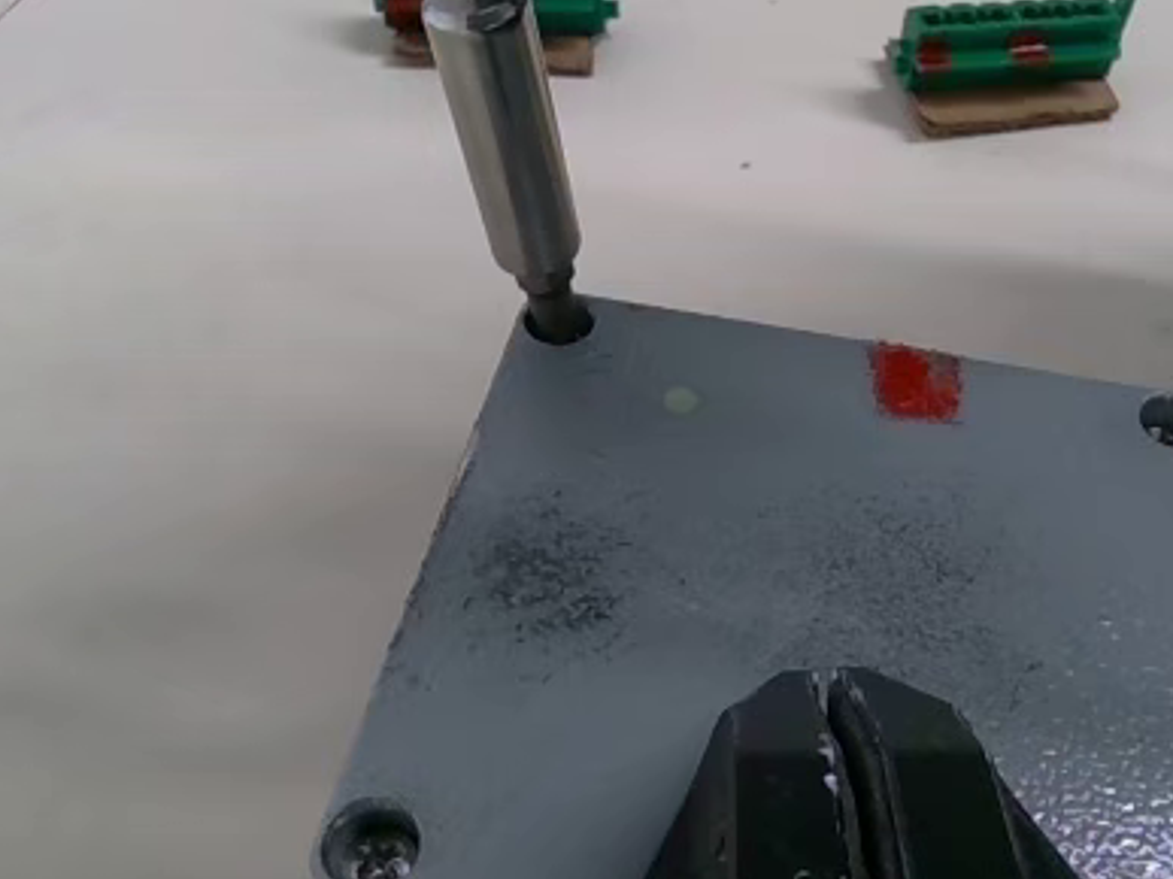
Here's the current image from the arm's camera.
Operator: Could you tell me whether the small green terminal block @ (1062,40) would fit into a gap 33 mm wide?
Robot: Yes.
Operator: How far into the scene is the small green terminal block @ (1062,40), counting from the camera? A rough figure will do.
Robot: 230 mm.
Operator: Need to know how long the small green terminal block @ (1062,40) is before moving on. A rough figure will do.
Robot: 46 mm.
